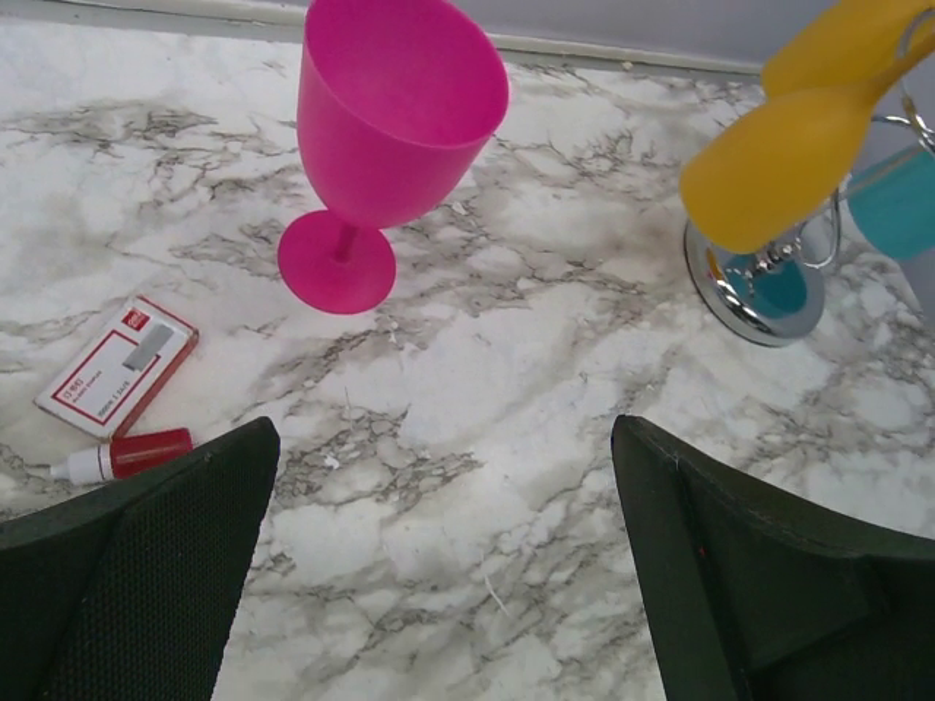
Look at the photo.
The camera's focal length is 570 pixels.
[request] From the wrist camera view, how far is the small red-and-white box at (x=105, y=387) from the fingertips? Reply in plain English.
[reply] The gap from the gripper tips to the small red-and-white box is around 21.4 cm.
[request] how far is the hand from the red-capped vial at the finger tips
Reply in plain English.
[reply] The distance separating the red-capped vial from the fingertips is 19.8 cm.
